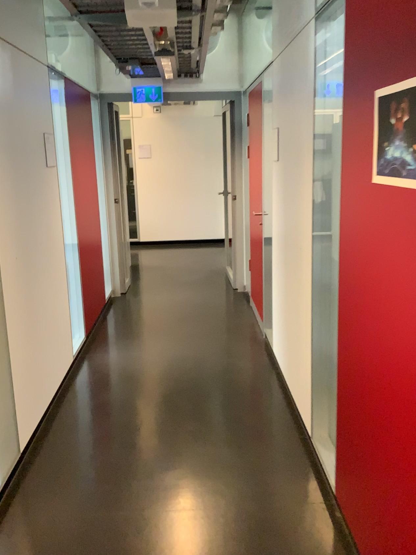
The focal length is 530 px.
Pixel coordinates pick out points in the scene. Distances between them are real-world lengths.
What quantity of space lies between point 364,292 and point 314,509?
44.1 inches

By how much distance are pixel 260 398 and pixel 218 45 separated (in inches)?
118

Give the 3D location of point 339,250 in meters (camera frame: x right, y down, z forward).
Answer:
(0.50, -0.10, 2.00)

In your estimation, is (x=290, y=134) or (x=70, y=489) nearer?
(x=70, y=489)

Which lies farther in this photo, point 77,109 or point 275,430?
point 77,109

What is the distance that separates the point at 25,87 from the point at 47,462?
2.10 metres

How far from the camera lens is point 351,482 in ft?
6.93

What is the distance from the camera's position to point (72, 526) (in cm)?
231

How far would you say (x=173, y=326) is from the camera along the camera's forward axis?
482cm

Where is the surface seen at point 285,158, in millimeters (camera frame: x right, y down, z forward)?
(438, -675, 2969)

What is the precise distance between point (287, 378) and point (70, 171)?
224cm

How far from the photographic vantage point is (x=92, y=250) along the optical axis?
463 centimetres

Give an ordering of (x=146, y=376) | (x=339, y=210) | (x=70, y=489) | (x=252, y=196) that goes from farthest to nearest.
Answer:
(x=252, y=196), (x=146, y=376), (x=70, y=489), (x=339, y=210)

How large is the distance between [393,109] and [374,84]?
0.46ft

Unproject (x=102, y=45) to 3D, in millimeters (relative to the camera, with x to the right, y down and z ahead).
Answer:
(-810, -1778, 3980)

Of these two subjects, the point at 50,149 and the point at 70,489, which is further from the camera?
the point at 50,149

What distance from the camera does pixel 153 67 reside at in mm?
4567

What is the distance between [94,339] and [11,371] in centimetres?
200

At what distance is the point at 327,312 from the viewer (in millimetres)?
2490

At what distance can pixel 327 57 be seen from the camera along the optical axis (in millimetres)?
2315

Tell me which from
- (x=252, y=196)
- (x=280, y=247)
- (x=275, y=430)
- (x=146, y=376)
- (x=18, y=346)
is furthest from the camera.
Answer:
(x=252, y=196)

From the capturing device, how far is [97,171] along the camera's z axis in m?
4.82

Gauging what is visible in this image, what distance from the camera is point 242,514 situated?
235 cm
